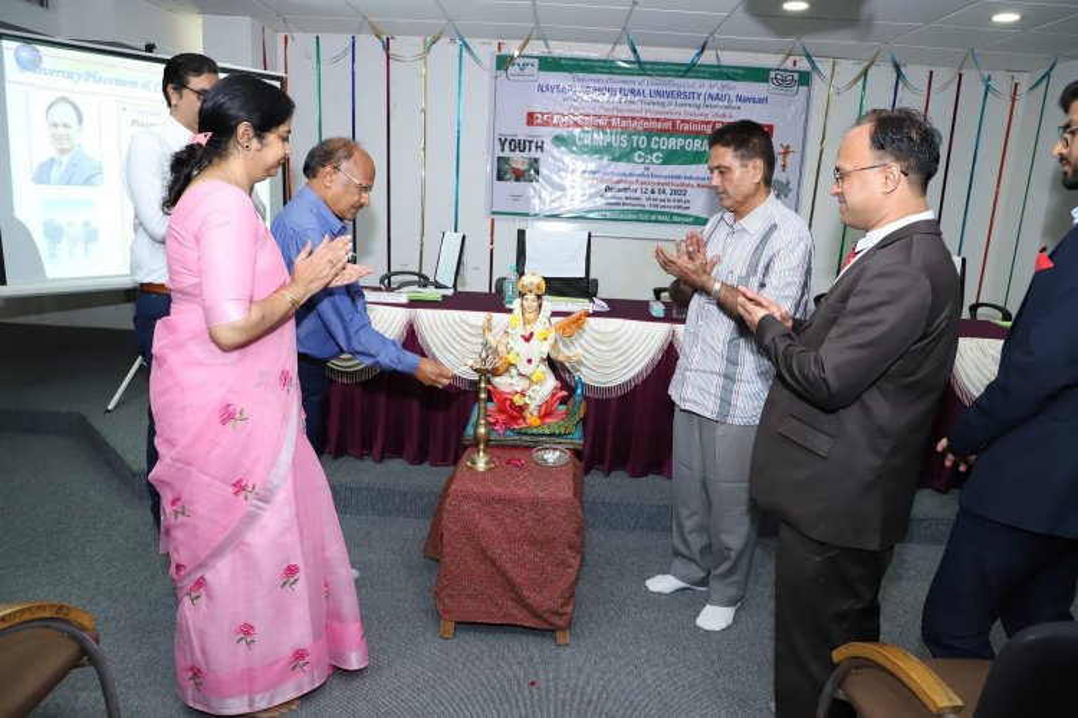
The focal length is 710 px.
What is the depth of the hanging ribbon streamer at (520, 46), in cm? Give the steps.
Edges: (535, 31), (503, 69)
Physical span ≈ 35.3 cm
Span in pixels = √((535 - 503)² + (69 - 31)²) = 50 px
Distance = focal length × physical span / span in pixels = 710 × 35.3 / 50 = 501.3 cm
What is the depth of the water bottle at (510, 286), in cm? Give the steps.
Edges: (511, 264), (509, 308)
Physical span ≈ 22.0 cm
Span in pixels = √((511 - 509)² + (308 - 264)²) = 44 px
Distance = focal length × physical span / span in pixels = 710 × 22.0 / 44 = 355.0 cm
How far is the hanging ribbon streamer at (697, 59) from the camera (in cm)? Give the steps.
Edges: (709, 37), (684, 76)
Physical span ≈ 31.9 cm
Span in pixels = √((709 - 684)² + (76 - 37)²) = 46 px
Distance = focal length × physical span / span in pixels = 710 × 31.9 / 46 = 492.4 cm
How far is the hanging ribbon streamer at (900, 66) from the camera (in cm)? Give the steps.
Edges: (889, 49), (916, 94)
Physical span ≈ 37.3 cm
Span in pixels = √((916 - 889)² + (94 - 49)²) = 52 px
Distance = focal length × physical span / span in pixels = 710 × 37.3 / 52 = 509.3 cm
